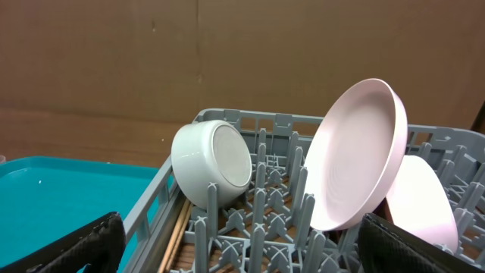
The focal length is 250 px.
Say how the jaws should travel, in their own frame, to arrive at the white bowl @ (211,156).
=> 0.033 metres to the left; 0.061 metres down; 0.164 metres forward
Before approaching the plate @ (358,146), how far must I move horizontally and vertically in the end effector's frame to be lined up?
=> 0.137 metres to the right; 0.060 metres down
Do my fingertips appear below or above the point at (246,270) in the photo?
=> above
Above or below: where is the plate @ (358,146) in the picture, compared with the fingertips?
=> above
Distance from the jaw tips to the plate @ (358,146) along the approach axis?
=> 0.186 metres
